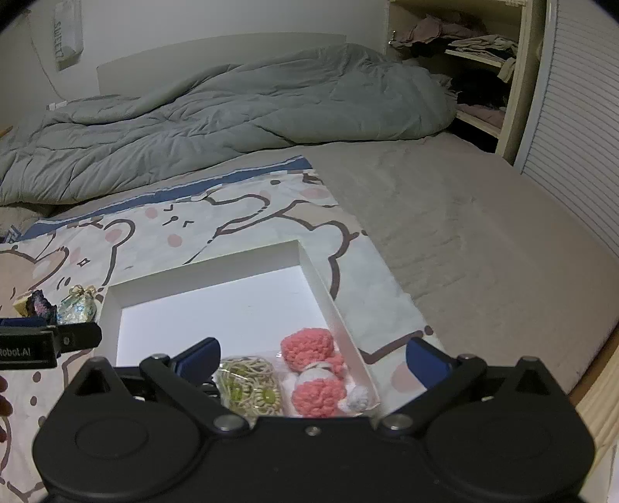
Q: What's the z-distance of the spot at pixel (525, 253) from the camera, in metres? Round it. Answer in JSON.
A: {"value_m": 0.50}
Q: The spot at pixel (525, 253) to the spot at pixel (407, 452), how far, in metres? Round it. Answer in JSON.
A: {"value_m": 0.62}
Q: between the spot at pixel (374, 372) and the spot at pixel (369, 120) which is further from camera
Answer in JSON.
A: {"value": "spot at pixel (369, 120)"}
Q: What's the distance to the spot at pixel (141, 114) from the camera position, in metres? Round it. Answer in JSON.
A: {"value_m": 0.83}
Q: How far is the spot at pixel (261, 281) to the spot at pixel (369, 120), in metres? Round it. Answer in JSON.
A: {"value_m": 0.72}
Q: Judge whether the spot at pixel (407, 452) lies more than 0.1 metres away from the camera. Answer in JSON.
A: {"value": false}
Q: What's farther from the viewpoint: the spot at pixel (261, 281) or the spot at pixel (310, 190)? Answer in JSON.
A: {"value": "spot at pixel (310, 190)"}
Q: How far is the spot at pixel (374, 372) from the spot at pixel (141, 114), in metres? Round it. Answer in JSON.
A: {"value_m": 1.14}
